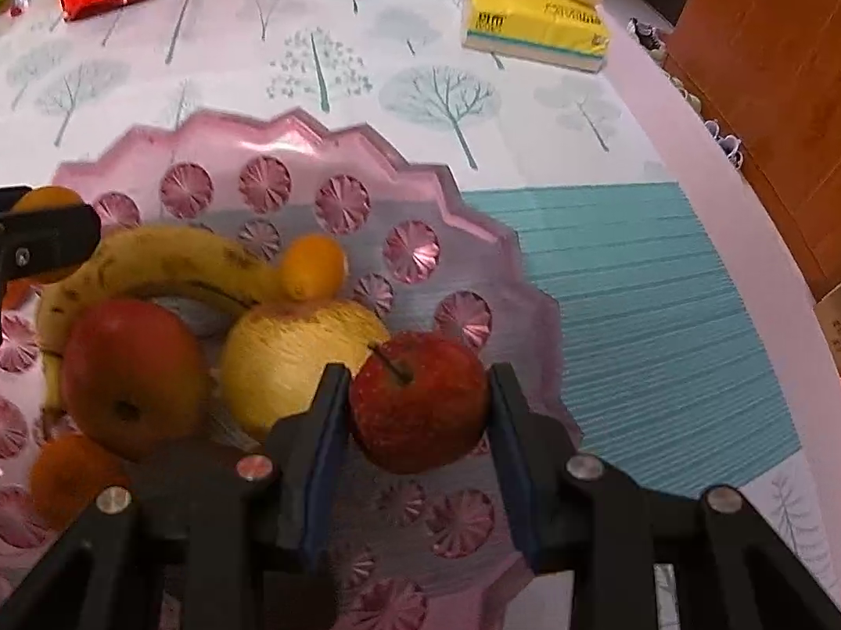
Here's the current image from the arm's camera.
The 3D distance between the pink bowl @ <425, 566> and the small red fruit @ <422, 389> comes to 0.093m.
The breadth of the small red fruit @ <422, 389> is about 0.032m.
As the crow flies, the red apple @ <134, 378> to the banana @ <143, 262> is 0.061m.
